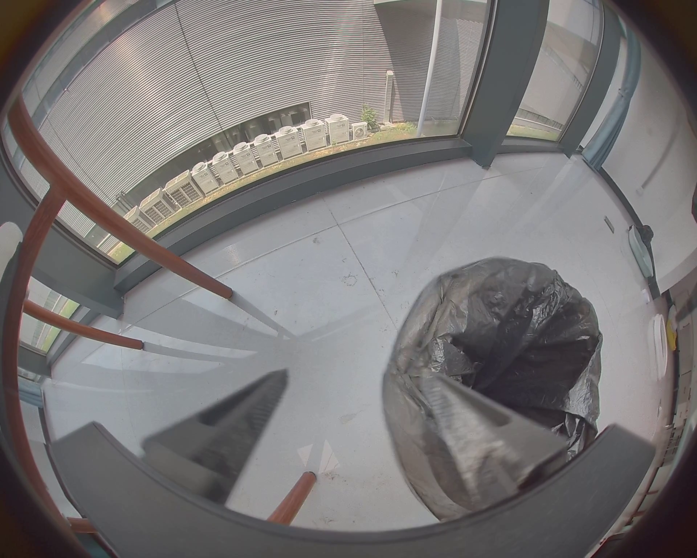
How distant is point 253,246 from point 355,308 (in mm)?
305

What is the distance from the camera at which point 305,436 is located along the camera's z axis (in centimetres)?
28.2

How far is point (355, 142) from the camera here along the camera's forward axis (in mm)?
510

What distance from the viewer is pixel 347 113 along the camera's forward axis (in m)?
0.428

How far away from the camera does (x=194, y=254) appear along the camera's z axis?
45.2cm

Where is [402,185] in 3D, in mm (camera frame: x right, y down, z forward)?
(166, -283, 527)

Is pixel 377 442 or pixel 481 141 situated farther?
pixel 481 141

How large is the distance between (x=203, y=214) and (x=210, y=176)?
0.111m

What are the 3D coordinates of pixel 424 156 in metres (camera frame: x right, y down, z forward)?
(0.262, -0.418, 0.547)

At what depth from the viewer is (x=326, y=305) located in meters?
0.386

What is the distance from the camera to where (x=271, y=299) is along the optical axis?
1.293ft

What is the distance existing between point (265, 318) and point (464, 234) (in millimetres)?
530

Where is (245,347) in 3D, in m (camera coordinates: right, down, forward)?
(-0.213, 0.142, 0.353)

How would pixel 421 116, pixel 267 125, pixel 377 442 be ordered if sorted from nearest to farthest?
pixel 377 442, pixel 267 125, pixel 421 116

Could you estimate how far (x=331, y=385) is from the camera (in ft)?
1.057

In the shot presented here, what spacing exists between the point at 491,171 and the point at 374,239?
0.619 metres

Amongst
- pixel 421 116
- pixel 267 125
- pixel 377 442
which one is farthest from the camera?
pixel 421 116

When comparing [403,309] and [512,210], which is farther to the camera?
[512,210]

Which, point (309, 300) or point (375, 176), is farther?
point (375, 176)

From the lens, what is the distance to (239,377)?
0.326 meters

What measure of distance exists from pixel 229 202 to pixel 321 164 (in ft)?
0.946

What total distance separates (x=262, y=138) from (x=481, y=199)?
2.210 ft

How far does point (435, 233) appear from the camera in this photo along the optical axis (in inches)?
17.75
